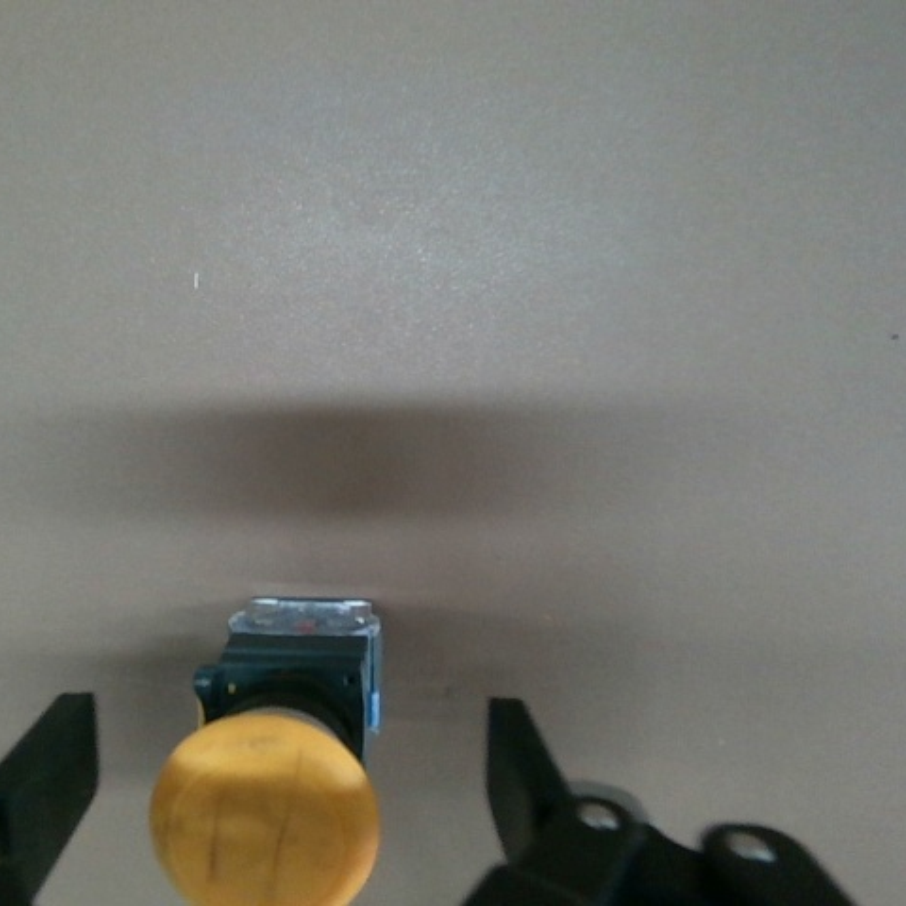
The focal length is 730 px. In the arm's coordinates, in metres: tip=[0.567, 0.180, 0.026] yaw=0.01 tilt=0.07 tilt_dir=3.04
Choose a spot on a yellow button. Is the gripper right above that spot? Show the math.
Yellow button: at (263, 814)
Where the gripper would land: (298, 721)
Gap right in the picture ≈ 0.000 m
Gap up in the picture ≈ 0.005 m, ignoring height (the point only appears below the landing spot because of the viewpoint)
Picture right, in the arm's axes = (cos(yaw), sin(yaw)) = (cos(0.01), sin(0.01)) = (1.000, 0.010)
Picture up, in the arm's axes = (-sin(yaw), cos(yaw)) = (-0.010, 1.000)
Move = gap right × picture right + gap up × picture up = 0.000 × (1.000, 0.010) + 0.005 × (-0.010, 1.000) = (0.000, 0.005) m
New position = tip + move = (0.567, 0.180) + (0.000, 0.005) = (0.567, 0.185) m
Distance to move = √(0.000² + 0.005²) = 0.005 m
Lined up (within 0.02 m)? 0.005 < 0.02, so yes
